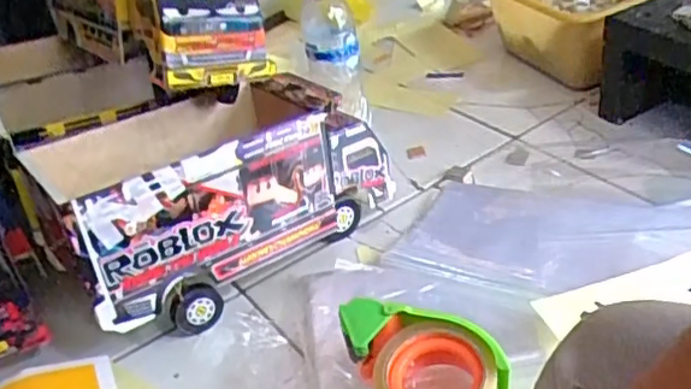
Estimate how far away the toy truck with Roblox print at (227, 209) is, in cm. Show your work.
Edge pixels: (94, 316), (378, 139)
Actual size ≈ 33.7 cm
Size in pixels = √((378 - 94)² + (316 - 139)²) = 335 px
Focal length ≈ 720 px
Distance = focal length × actual size / size in pixels = 720 × 33.7 / 335 = 72.4 cm
